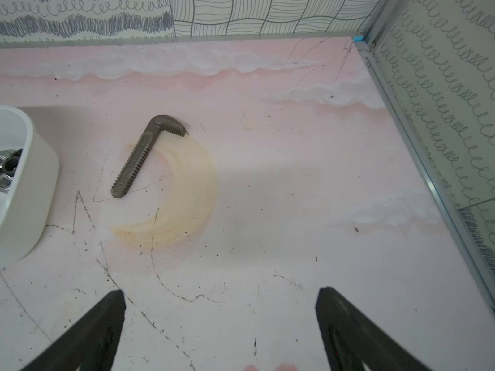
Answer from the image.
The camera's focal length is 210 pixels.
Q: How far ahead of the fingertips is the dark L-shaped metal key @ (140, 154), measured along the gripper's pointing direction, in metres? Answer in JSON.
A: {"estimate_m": 0.192}
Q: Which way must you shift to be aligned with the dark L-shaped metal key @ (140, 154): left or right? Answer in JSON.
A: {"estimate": "left"}
